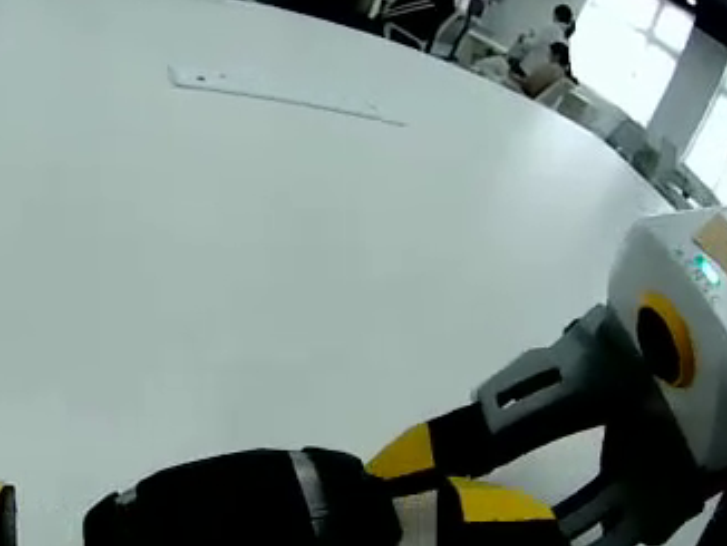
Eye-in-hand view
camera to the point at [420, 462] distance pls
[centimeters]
18 cm.

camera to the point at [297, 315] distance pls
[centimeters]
26 cm.

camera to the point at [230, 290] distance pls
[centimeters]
25 cm.

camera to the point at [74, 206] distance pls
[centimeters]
25 cm.

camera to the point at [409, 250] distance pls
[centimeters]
37 cm.

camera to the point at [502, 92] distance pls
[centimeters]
128 cm.

